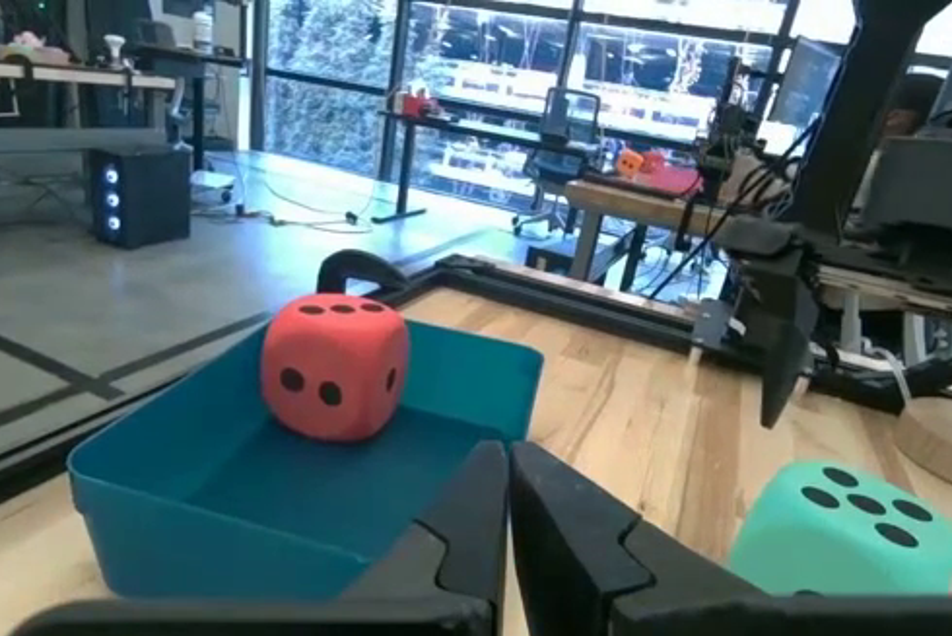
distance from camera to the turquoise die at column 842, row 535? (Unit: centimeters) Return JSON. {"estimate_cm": 27.9}
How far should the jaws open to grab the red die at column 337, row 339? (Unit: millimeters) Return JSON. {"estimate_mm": 97}
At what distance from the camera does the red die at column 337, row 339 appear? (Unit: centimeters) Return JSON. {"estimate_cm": 39.2}
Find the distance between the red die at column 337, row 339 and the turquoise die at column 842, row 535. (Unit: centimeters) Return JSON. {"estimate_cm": 28.6}
